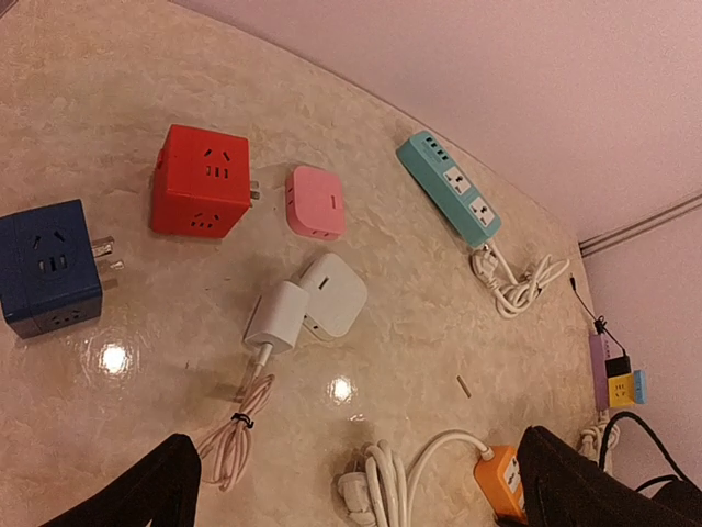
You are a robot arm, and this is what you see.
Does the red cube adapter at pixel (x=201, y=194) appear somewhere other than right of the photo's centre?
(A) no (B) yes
(B)
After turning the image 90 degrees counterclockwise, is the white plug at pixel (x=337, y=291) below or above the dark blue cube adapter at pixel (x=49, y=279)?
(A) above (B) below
(A)
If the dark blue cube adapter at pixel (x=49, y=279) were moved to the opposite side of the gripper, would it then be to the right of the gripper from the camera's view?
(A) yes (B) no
(A)
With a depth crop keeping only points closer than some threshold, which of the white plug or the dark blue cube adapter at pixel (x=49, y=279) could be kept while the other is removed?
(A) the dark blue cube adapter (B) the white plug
(A)
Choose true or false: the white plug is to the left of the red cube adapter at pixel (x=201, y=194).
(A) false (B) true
(A)
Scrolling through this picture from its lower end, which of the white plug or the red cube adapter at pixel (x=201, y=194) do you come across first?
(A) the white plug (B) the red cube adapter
(A)
